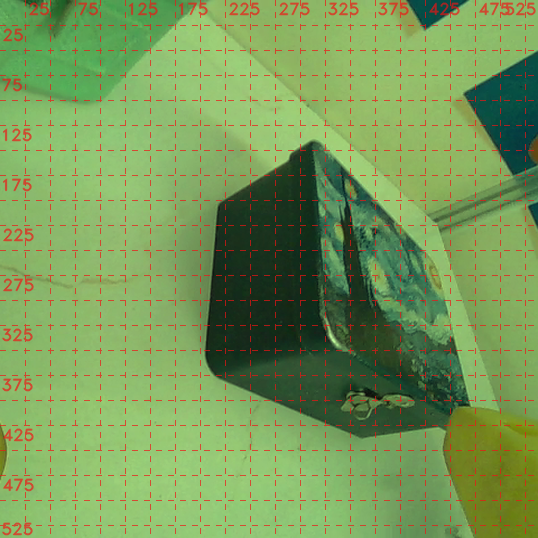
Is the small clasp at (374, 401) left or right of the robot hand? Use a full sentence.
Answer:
Relative to the end effector, the small clasp at (374, 401) falls on the right.
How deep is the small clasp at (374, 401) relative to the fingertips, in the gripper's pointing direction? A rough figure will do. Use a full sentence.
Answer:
Along where the gripper points, the separation between its tips and the small clasp at (374, 401) is 11 centimeters.
